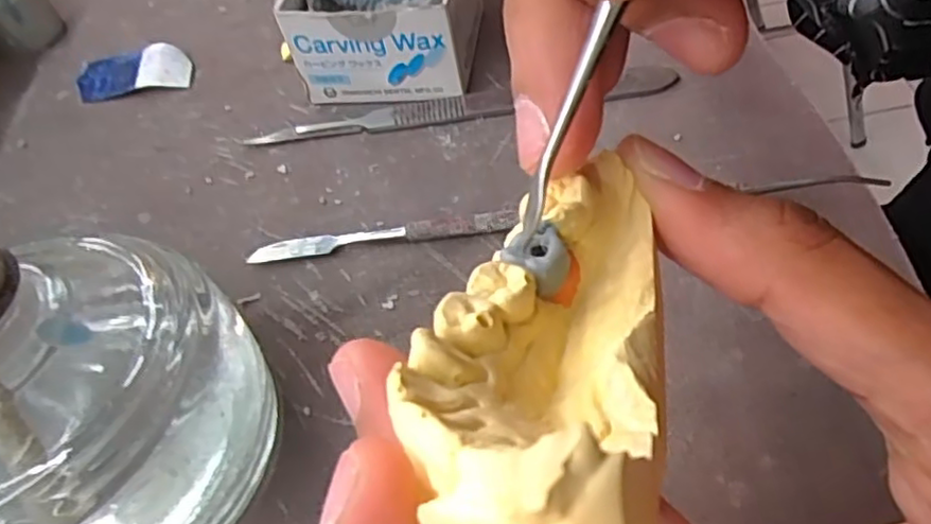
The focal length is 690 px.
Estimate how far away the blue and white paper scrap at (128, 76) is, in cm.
25.1
